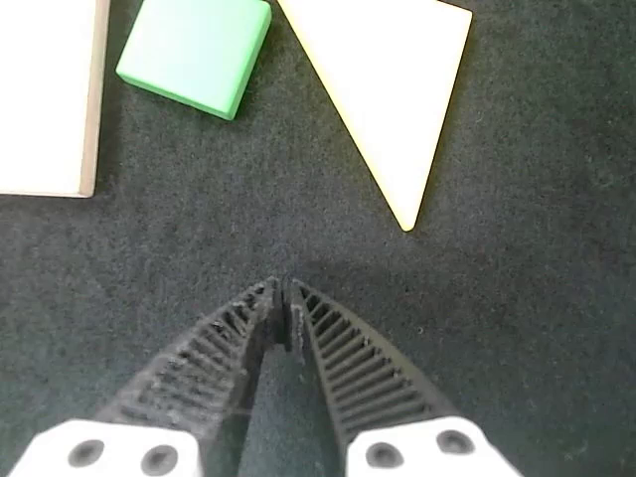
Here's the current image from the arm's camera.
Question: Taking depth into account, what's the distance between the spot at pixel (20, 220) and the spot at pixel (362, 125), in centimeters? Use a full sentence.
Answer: distance from the spot at pixel (20, 220) to the spot at pixel (362, 125) is roughly 10.9 cm

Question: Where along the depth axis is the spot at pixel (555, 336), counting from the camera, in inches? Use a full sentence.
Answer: From the lens, the spot at pixel (555, 336) is about 5.3 in away.

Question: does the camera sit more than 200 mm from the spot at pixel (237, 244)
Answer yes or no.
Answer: no

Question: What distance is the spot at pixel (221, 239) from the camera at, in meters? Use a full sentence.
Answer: From the viewpoint of this photo, the spot at pixel (221, 239) is 0.139 m away.

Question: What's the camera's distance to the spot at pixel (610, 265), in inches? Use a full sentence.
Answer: Along the camera's viewing axis, the spot at pixel (610, 265) is 5.4 in out.

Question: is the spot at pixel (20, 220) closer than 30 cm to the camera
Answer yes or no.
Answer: yes

